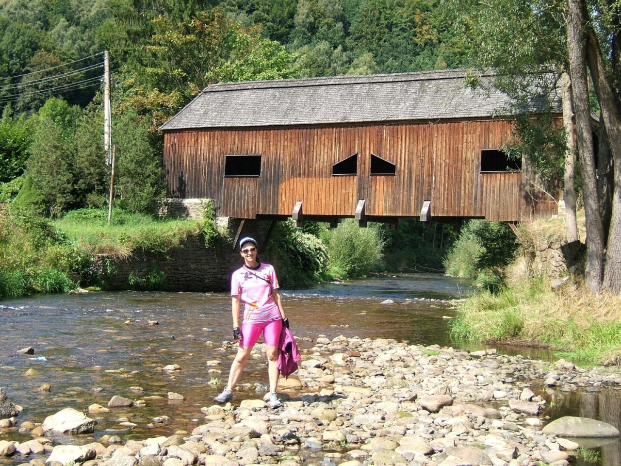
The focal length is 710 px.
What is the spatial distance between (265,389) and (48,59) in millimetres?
56593

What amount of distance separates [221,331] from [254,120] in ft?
37.0

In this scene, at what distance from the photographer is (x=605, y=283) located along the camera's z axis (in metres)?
11.1

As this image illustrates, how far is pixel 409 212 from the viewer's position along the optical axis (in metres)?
20.1

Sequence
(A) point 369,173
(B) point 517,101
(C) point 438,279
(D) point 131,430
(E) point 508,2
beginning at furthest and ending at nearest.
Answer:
1. (C) point 438,279
2. (A) point 369,173
3. (B) point 517,101
4. (E) point 508,2
5. (D) point 131,430

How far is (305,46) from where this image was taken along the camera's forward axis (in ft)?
211

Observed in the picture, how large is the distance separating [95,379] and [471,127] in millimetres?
14194

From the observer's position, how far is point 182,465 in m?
4.86

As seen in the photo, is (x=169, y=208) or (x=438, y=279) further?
(x=438, y=279)

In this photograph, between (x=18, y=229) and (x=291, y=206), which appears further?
(x=291, y=206)

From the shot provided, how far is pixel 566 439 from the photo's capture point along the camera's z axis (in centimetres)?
553

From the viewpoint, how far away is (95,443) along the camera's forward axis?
5105 millimetres

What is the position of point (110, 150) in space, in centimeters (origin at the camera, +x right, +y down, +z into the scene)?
(-692, -286, 2441)

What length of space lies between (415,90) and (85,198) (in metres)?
11.0

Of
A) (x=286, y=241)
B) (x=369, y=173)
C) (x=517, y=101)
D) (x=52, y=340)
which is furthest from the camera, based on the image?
(x=286, y=241)

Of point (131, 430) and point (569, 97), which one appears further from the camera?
point (569, 97)

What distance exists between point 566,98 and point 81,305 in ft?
35.6

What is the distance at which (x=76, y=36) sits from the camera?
222 ft

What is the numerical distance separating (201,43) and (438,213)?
1486 cm

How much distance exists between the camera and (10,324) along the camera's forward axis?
11.4m

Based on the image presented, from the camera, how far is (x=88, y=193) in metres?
23.0

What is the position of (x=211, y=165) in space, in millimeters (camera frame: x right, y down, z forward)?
(-3196, -2180, 22734)

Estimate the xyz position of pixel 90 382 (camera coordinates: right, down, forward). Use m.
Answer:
(-2.29, 1.56, 7.37)
